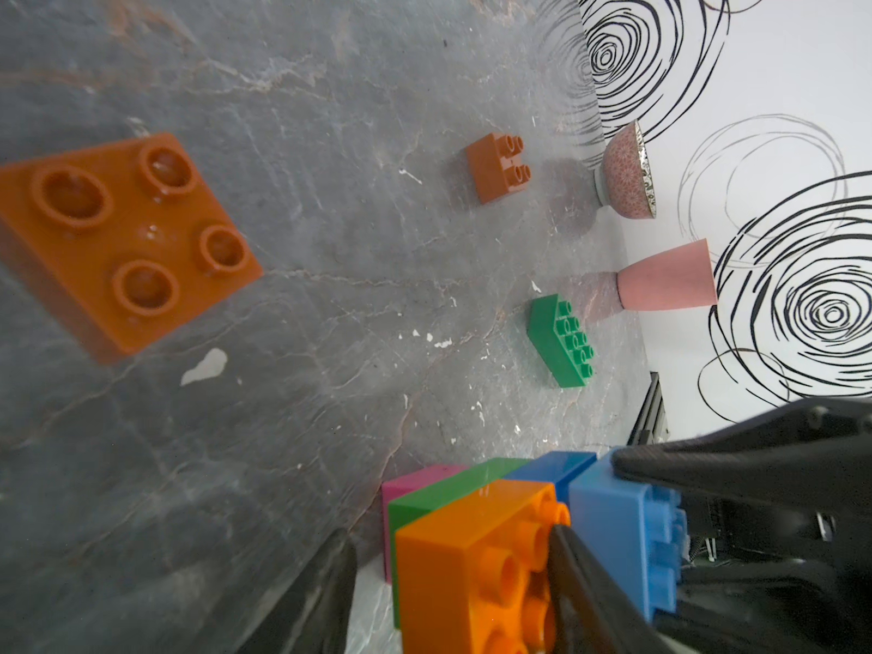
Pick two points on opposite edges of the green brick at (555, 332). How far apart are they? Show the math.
Physical span ≈ 6.9 cm
Opposite edges: (538, 298), (583, 386)
Apparent span = √((583 - 538)² + (386 - 298)²) = 99 px
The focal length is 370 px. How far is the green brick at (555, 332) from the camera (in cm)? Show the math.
Depth = focal length × physical span / apparent span = 370 × 6.9 / 99 = 25.8 cm
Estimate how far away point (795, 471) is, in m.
0.087
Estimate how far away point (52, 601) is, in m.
0.066
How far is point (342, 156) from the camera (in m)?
0.137
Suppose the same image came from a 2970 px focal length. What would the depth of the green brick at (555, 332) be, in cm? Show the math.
Depth = focal length × physical span / apparent span = 2970 × 6.9 / 99 = 207.0 cm
